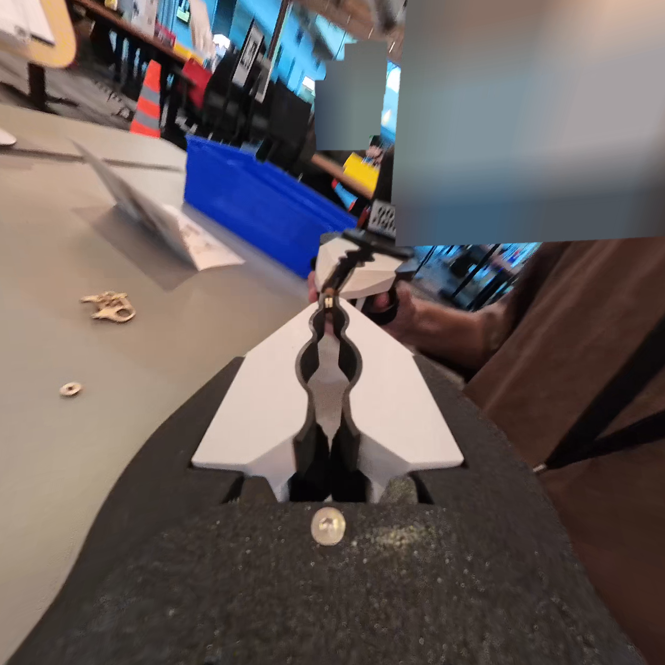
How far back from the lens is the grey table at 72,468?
15.7 cm.
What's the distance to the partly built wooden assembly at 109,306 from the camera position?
24.4 cm.
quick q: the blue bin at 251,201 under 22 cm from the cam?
No.
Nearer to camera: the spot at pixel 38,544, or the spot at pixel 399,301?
The spot at pixel 38,544.
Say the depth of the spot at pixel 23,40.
30.4 cm.
